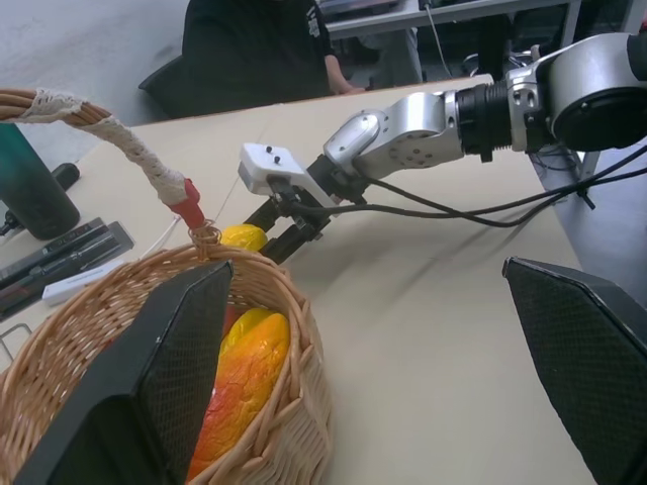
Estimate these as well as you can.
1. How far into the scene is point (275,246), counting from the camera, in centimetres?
roughly 37.8 centimetres
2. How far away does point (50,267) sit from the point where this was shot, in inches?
roughly 20.8 inches
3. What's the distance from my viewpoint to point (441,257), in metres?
roughly 0.395 metres
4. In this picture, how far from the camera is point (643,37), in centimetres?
roughly 26.3 centimetres
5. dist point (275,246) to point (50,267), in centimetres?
roughly 35.4 centimetres
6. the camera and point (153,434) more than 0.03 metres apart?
yes
